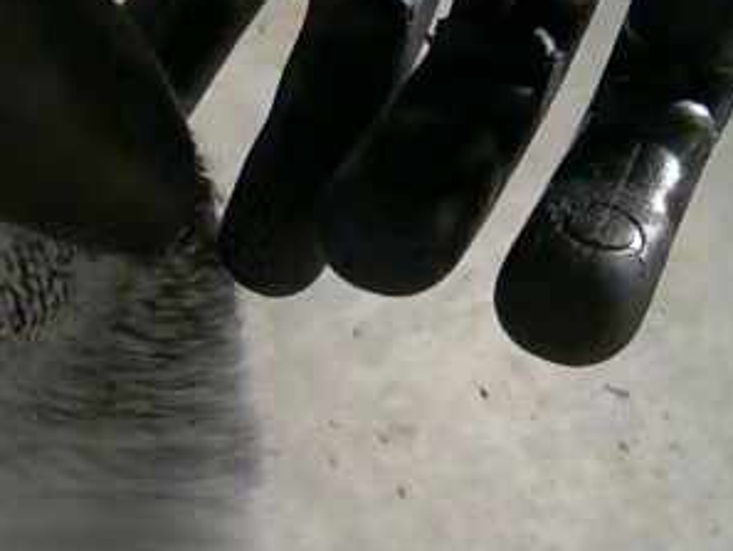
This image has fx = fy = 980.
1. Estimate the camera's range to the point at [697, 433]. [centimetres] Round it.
88cm.
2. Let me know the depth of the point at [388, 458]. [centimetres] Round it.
70cm.
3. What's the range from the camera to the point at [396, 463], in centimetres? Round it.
71cm.
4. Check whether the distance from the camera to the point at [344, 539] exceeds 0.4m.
Yes.
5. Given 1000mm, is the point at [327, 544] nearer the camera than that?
Yes.
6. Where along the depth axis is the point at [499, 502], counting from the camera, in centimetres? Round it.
73cm.
